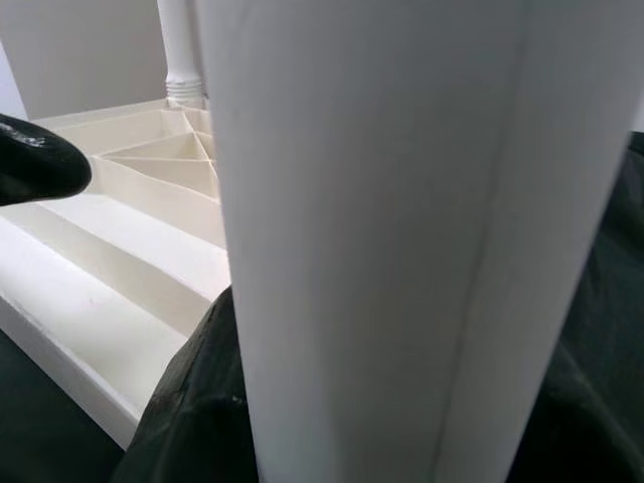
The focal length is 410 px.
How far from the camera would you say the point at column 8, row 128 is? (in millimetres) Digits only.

111

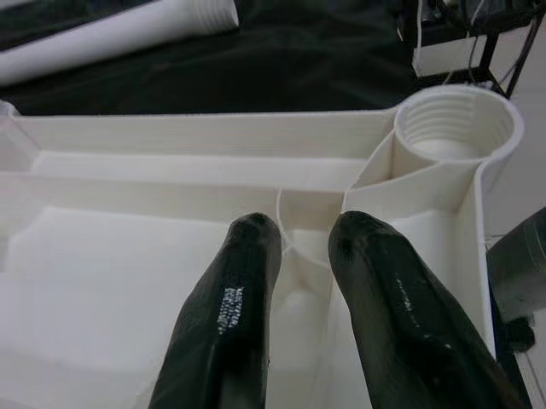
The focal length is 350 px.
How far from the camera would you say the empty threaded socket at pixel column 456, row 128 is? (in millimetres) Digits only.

167

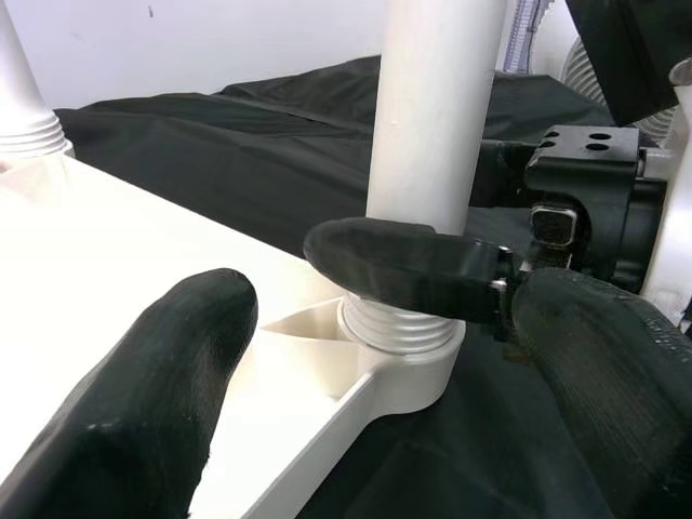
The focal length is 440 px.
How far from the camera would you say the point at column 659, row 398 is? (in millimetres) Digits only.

59

